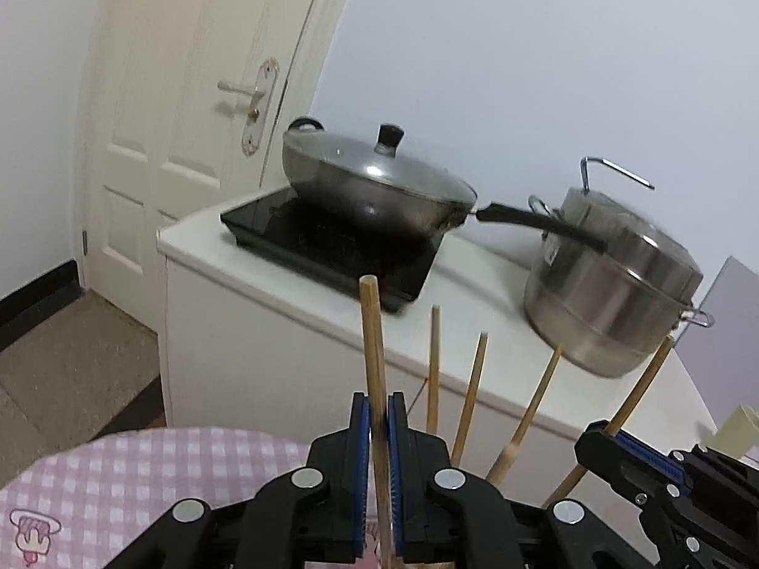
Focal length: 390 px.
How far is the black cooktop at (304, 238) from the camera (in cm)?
52.5
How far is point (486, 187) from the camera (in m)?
0.780
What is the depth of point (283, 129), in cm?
83.2
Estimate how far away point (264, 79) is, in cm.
78.3
